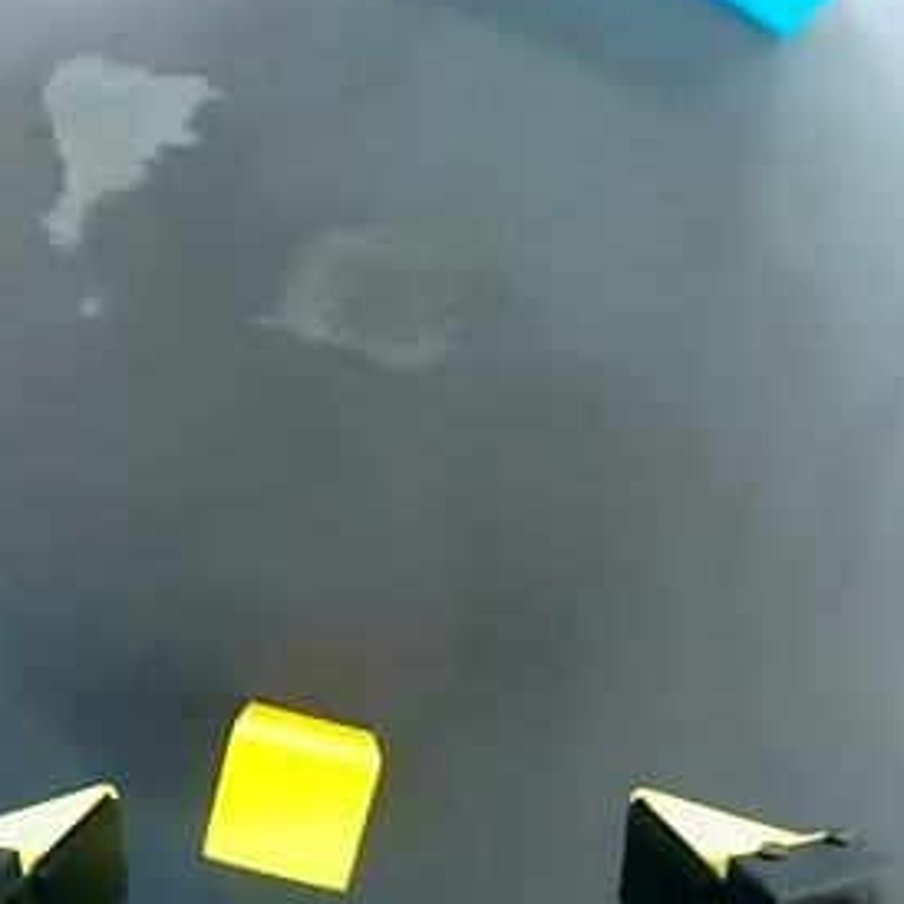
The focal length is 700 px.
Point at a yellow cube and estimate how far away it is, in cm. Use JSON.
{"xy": [298, 773], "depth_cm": 13.2}
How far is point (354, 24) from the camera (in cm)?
17.5
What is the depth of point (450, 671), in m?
0.16
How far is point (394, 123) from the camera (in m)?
0.17
